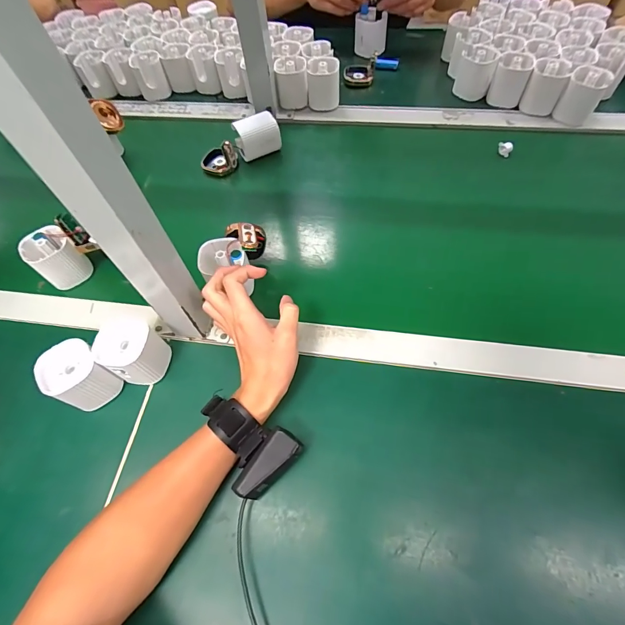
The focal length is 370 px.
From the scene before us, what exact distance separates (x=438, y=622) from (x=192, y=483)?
238 millimetres

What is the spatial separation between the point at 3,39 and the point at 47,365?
299mm

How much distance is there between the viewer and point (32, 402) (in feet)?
1.454

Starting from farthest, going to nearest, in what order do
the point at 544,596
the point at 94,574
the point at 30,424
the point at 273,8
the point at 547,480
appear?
the point at 273,8 → the point at 30,424 → the point at 547,480 → the point at 544,596 → the point at 94,574

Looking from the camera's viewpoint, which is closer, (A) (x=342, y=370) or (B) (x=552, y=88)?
(A) (x=342, y=370)

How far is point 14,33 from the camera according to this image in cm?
17.9

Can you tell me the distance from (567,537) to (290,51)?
80.3cm

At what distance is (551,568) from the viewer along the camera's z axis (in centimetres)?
31.6

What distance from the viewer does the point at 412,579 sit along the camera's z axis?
12.69 inches

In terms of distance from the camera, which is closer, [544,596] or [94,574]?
[94,574]

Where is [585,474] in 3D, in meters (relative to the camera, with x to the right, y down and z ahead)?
(0.268, 0.159, 0.361)

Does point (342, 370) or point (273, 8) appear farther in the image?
point (273, 8)

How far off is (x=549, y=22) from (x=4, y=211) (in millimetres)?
1644

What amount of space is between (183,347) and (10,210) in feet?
4.308

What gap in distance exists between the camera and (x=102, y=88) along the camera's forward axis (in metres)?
0.723

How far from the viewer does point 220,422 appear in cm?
34.3

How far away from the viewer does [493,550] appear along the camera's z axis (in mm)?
325

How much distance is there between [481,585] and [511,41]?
804 millimetres

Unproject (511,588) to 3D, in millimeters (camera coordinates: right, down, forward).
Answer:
(169, 234, 312)

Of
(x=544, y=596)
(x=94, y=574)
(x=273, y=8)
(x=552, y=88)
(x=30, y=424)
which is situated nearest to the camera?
(x=94, y=574)

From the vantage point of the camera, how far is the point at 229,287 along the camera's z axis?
1.192 ft

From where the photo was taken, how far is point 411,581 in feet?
1.055

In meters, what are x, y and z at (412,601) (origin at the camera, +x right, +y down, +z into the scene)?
(0.086, 0.247, 0.315)
